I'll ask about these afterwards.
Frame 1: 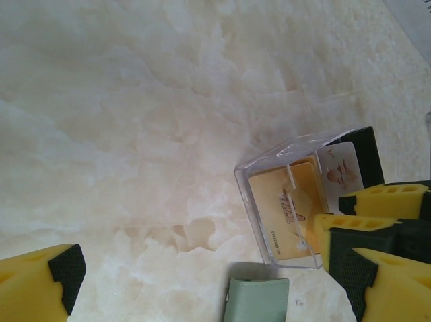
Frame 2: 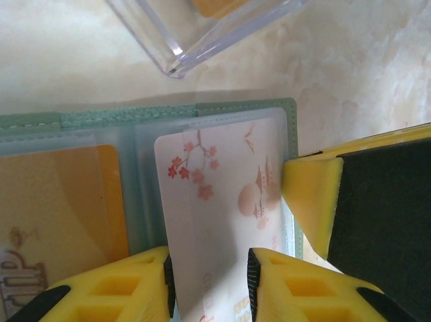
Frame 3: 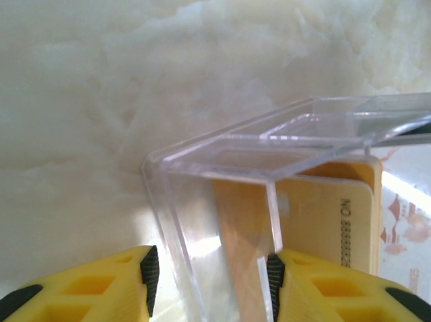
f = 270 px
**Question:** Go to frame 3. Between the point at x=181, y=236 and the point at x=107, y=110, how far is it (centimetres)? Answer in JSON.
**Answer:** {"result_cm": 5.8}

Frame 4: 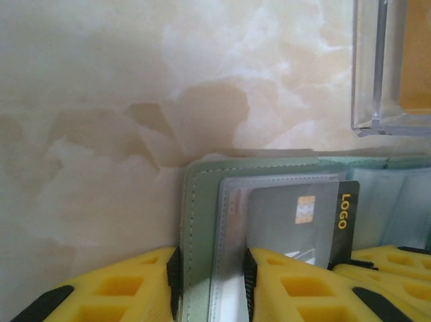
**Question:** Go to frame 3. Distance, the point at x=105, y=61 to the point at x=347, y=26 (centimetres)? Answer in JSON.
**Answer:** {"result_cm": 12.7}

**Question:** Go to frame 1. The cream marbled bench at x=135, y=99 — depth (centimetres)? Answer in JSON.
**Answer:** {"result_cm": 18.7}

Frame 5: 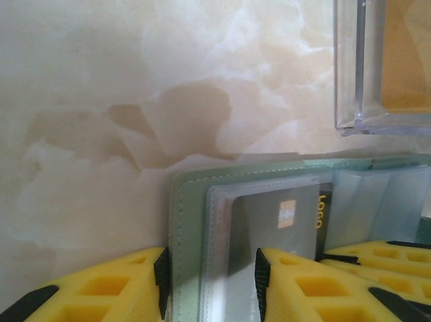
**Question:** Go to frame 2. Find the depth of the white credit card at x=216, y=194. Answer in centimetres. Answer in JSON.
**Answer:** {"result_cm": 9.3}

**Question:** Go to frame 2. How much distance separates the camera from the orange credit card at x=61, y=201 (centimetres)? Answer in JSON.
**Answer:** {"result_cm": 7.0}

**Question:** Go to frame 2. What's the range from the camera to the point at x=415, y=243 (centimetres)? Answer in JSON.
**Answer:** {"result_cm": 7.2}

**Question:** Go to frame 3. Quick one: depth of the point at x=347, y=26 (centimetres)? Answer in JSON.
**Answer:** {"result_cm": 13.9}

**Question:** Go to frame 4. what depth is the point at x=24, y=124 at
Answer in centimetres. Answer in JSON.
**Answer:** {"result_cm": 6.5}

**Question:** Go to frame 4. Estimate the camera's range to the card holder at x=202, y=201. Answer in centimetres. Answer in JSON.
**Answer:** {"result_cm": 8.6}

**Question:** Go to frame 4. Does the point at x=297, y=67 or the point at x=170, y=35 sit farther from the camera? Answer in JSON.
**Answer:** {"result": "point at x=297, y=67"}

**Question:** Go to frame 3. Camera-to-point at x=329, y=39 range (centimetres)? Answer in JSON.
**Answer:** {"result_cm": 13.3}

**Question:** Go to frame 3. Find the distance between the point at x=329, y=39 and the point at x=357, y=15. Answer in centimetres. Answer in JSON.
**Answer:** {"result_cm": 2.6}

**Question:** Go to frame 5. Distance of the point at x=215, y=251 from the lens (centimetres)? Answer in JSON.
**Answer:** {"result_cm": 9.0}

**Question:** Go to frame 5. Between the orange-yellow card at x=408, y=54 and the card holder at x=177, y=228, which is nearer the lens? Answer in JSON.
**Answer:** {"result": "card holder"}

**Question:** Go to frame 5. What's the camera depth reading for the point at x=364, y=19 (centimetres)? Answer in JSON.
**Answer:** {"result_cm": 11.3}

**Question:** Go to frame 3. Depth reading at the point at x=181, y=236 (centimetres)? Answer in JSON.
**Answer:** {"result_cm": 11.0}

